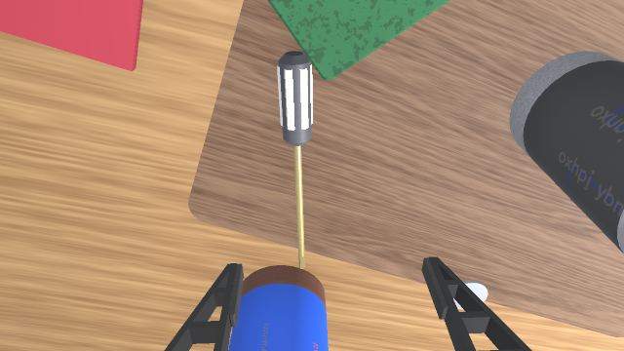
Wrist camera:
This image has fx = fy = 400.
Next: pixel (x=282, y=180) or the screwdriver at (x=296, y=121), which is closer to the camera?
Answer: The screwdriver at (x=296, y=121)
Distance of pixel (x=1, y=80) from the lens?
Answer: Around 18.3 cm
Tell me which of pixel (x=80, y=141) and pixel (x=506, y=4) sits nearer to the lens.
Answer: Pixel (x=506, y=4)
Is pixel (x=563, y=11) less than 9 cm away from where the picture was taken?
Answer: No
